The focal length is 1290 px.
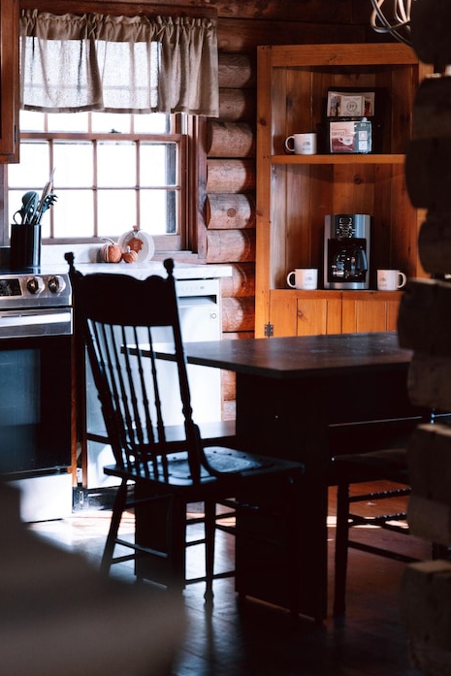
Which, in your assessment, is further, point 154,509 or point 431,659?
point 154,509

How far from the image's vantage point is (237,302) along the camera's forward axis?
22.2 ft

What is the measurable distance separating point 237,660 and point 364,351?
112 centimetres

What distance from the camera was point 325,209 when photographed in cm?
696

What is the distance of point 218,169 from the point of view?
6627 mm

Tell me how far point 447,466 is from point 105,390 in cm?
179

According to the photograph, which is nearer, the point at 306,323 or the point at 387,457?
the point at 387,457

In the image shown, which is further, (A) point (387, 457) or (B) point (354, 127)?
(B) point (354, 127)

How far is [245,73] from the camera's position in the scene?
6674 millimetres

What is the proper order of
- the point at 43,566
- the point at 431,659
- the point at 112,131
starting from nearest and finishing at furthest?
the point at 431,659, the point at 43,566, the point at 112,131

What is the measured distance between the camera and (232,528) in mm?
4331

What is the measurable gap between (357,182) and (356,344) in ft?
8.23

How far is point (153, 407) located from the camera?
18.9 feet

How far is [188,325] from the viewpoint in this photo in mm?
6138

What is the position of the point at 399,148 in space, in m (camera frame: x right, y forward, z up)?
(0.90, 6.70, 0.98)

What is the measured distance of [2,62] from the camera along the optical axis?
217 inches

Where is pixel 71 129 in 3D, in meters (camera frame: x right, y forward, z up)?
(-0.75, 6.27, 1.01)

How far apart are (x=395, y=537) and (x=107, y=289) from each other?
6.47ft

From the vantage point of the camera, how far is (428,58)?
265 cm

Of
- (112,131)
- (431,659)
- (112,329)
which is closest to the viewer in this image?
(431,659)

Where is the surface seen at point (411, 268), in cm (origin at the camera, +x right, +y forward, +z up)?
(95, 666, 36)

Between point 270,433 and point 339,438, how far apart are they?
450 millimetres

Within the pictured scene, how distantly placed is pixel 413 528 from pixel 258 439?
1618 mm
